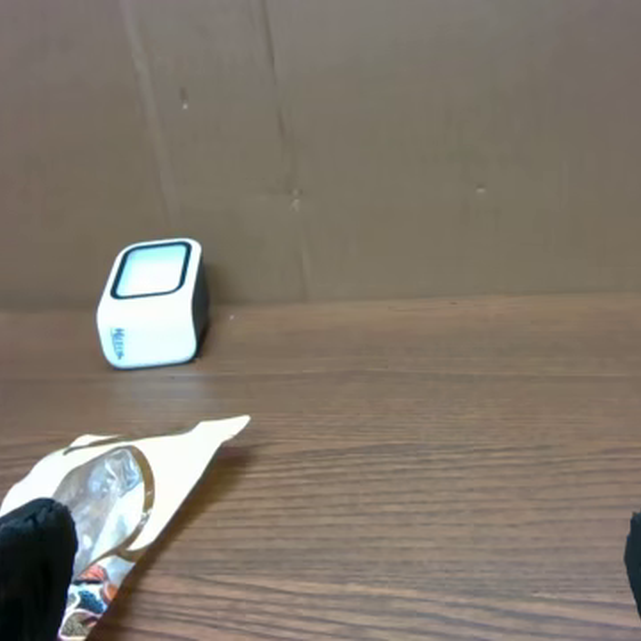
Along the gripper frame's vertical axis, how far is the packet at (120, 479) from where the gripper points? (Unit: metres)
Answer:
It's 0.155 meters down.
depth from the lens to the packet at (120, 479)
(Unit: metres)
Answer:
Close to 0.337 meters.
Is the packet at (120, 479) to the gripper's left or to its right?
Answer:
I'd say left.
